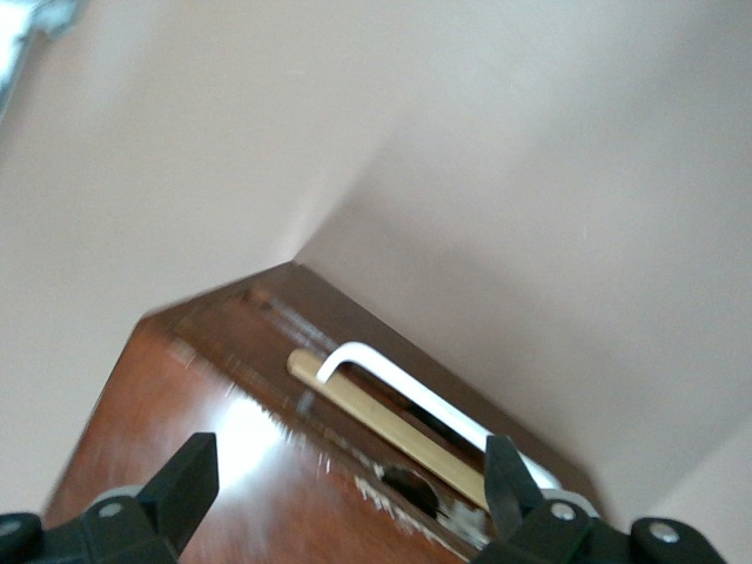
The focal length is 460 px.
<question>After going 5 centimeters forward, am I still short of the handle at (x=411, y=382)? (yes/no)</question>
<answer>Yes.</answer>
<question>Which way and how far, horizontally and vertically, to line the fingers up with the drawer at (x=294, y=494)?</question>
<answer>3.4 centimeters left and 5.2 centimeters down in the gripper frame.</answer>
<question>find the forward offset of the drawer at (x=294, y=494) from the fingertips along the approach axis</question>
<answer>6.7 centimeters along the approach axis.</answer>
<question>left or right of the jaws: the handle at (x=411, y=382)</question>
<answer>Going by the photo, right.</answer>
